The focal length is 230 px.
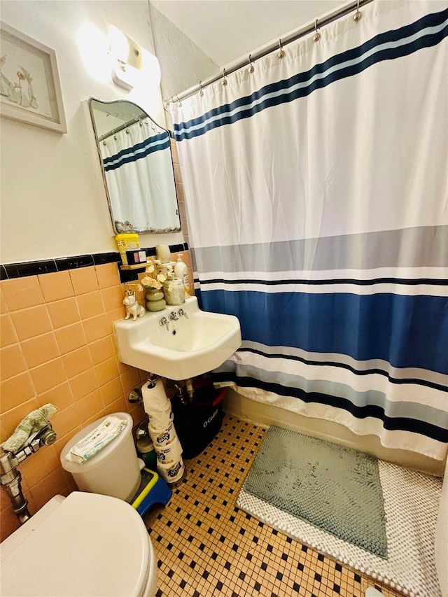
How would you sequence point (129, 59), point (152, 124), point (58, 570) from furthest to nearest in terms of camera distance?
point (152, 124), point (129, 59), point (58, 570)

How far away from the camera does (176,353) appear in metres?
0.94

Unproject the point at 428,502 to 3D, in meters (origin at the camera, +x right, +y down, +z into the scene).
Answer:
(0.93, 0.93, 1.05)

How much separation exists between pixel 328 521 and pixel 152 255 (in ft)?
4.93

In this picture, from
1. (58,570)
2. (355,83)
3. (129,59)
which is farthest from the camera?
(129,59)

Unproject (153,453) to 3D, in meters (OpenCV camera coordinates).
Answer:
(-0.37, 0.81, 1.22)

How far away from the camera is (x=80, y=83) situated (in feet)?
3.01

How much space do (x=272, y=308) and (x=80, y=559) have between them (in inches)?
44.5

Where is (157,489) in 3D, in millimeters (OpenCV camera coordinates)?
(-316, 912, 1104)

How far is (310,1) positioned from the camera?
1.15 meters

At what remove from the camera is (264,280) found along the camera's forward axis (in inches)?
50.1

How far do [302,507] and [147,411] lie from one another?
2.81 feet

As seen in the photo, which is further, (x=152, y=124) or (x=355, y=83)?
(x=152, y=124)

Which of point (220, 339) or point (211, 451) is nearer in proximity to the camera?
point (220, 339)

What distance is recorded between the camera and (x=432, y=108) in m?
0.80

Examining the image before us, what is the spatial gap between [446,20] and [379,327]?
3.53 feet

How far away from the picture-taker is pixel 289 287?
3.99 feet

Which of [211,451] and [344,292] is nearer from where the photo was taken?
[344,292]

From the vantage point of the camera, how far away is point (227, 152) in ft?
3.96

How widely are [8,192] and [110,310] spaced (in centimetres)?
53

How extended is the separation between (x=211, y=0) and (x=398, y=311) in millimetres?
1721

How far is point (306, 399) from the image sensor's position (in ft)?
4.28

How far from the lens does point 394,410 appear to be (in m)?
1.08
